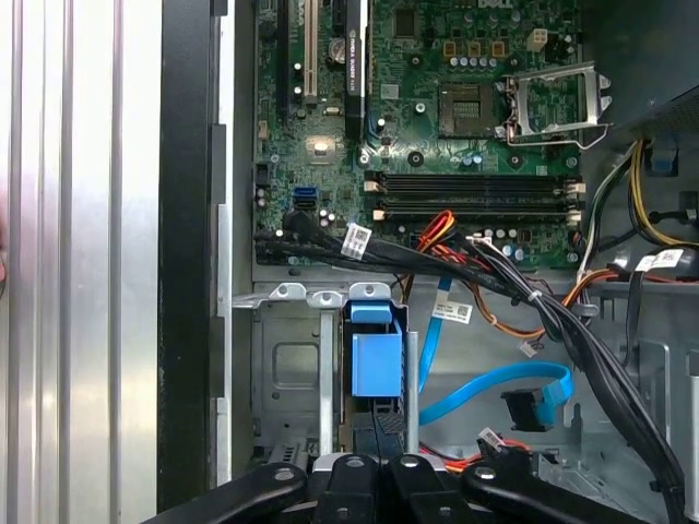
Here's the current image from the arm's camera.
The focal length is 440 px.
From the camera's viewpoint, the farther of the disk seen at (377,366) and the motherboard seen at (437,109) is the motherboard.
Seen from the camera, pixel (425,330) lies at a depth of 336mm.
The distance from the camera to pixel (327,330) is 185mm.
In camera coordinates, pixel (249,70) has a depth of 312mm.
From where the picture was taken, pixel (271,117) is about 324mm away.
